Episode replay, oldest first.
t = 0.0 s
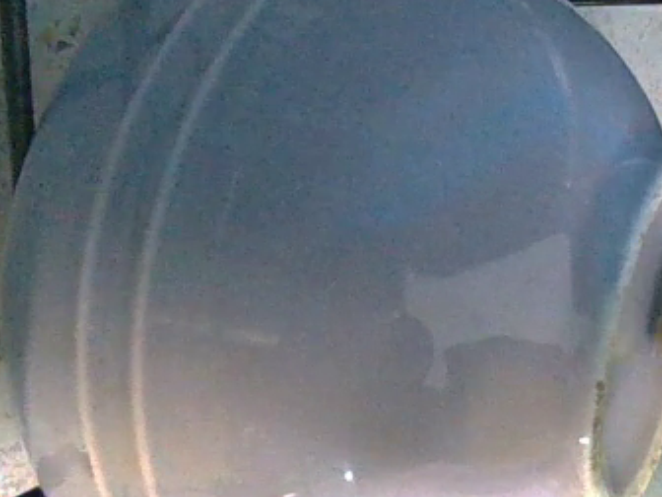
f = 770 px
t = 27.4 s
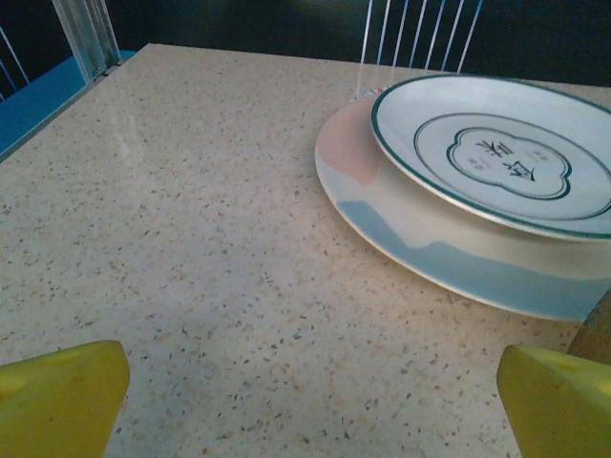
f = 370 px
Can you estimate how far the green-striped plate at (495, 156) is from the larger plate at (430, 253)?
113 mm

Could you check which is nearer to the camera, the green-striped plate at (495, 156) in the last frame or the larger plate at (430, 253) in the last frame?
The larger plate

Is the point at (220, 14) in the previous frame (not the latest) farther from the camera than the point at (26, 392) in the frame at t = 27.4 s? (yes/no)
Yes

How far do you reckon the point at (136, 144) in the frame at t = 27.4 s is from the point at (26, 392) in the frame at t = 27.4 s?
264 mm

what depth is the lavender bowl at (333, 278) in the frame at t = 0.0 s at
84 mm

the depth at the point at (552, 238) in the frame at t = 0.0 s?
92 mm

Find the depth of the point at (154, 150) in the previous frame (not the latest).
87 mm

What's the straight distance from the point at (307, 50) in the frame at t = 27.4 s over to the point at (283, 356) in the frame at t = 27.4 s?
374 mm

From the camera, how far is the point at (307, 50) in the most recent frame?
435 mm

